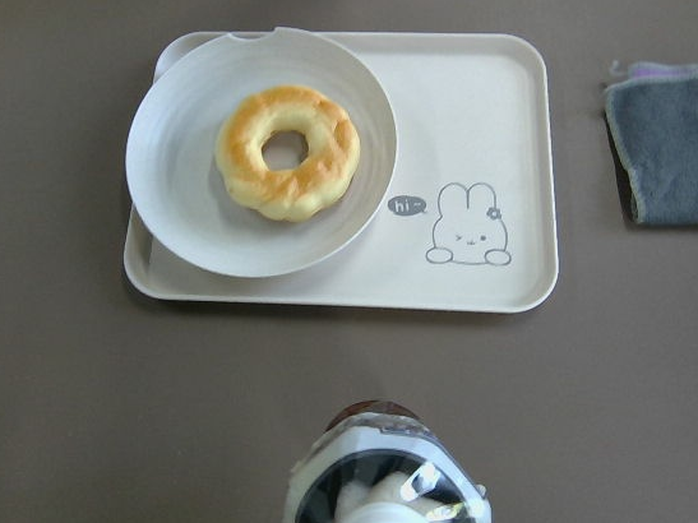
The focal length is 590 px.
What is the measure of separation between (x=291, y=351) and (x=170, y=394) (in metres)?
0.087

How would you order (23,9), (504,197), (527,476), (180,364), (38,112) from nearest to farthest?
(527,476)
(180,364)
(504,197)
(38,112)
(23,9)

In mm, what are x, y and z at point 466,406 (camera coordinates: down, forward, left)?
(96, 394, -77)

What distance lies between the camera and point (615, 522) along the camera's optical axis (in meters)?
0.371

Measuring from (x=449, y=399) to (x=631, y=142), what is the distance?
23.2 cm

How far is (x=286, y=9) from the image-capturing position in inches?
19.33

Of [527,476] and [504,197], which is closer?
[527,476]

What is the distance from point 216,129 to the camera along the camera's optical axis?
0.455 metres

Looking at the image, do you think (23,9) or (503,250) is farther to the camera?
(23,9)

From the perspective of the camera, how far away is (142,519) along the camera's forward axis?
379mm

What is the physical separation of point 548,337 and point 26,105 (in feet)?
1.452

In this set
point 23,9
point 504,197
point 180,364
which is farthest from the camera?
point 23,9

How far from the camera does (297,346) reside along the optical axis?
40.9cm

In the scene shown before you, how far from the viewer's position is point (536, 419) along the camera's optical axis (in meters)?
0.390

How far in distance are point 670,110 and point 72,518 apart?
20.01 inches

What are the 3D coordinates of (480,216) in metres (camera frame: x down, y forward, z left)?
(-0.033, 0.430, -0.095)

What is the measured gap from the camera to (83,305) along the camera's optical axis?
0.422 m

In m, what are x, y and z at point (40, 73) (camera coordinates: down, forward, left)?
(-0.157, 0.481, 0.257)

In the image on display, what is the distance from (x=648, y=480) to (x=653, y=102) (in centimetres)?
26.9

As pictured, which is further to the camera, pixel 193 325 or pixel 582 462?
pixel 193 325

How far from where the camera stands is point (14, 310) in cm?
42.3

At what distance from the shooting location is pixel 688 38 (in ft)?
1.543

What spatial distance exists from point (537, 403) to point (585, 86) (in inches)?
9.73
